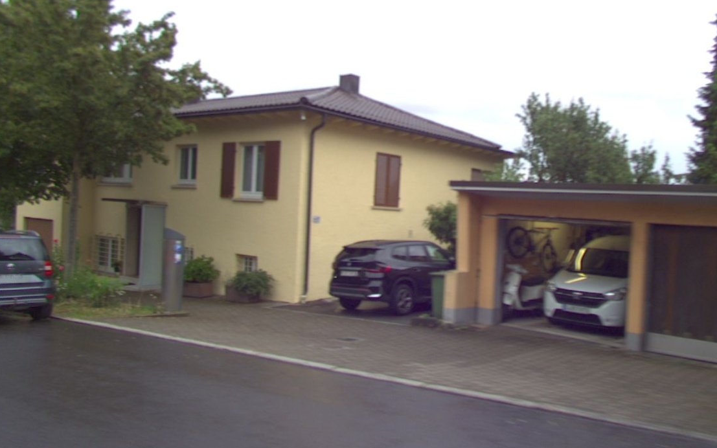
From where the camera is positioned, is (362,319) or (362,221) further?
(362,221)

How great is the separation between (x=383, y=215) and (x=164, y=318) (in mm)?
7351

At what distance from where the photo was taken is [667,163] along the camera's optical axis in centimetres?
2038

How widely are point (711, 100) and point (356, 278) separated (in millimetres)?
14622

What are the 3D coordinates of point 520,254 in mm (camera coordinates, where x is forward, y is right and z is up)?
(13614, 3490, -638)

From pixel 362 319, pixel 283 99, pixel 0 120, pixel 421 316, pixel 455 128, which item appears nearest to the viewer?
pixel 421 316

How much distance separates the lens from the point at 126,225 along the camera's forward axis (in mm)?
21485

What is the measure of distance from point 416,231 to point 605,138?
741 centimetres

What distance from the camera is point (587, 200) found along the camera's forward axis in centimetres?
1098

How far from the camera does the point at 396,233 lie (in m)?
19.4

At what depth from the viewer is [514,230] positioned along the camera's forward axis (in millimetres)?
13345

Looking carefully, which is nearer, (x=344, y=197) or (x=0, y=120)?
(x=0, y=120)

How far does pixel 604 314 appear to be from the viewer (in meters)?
11.3

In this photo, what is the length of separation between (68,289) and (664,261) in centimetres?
1235

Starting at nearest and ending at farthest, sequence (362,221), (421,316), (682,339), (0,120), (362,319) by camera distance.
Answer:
(682,339), (421,316), (362,319), (0,120), (362,221)

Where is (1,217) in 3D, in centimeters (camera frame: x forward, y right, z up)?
(2653, -1379, 26)

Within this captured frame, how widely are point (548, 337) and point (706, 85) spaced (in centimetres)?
1448

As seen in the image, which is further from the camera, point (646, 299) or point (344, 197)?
point (344, 197)

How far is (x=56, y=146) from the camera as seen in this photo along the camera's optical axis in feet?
52.0

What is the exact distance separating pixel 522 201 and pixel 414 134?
8.14 metres

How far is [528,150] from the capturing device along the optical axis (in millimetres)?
22960

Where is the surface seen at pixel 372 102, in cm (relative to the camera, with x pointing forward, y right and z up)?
(2171, 51, 396)

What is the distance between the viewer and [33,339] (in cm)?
1018
